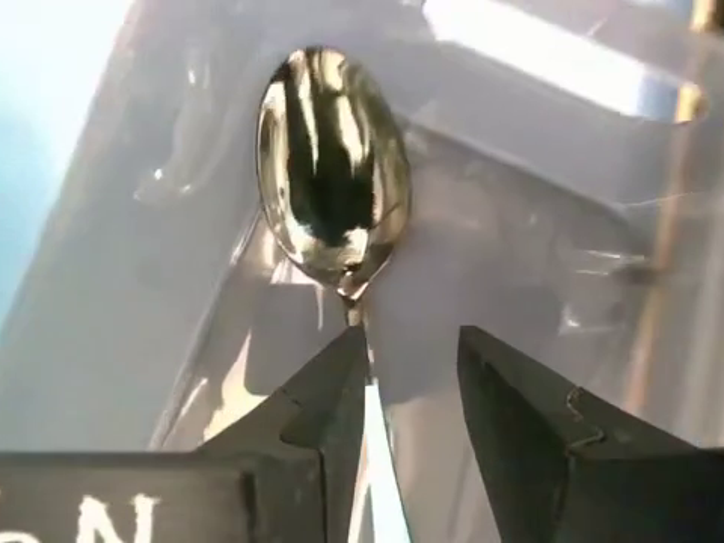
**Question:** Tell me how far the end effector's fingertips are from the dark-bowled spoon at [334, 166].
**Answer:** 5.5 centimeters.

